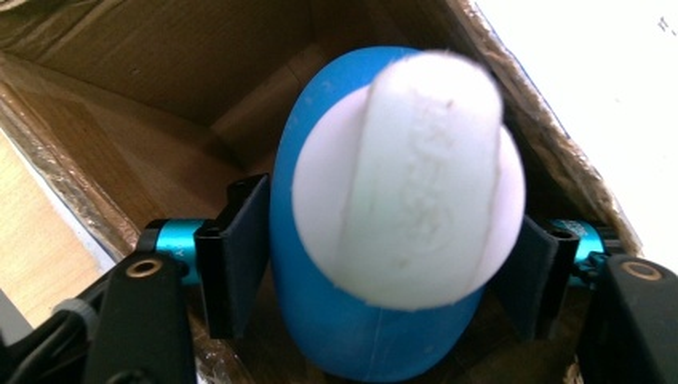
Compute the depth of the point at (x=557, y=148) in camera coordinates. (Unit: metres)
Somewhere near 0.078 m.

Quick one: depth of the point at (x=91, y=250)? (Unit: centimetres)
Maybe 25.3 cm.

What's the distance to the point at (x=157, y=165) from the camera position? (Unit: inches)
Roughly 4.9 in from the viewpoint.

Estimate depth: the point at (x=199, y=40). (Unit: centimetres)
The depth is 14.3 cm.

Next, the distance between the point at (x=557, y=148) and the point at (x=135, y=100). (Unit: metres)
Around 0.153 m, point to point.

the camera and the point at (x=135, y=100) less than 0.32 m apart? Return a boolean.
true

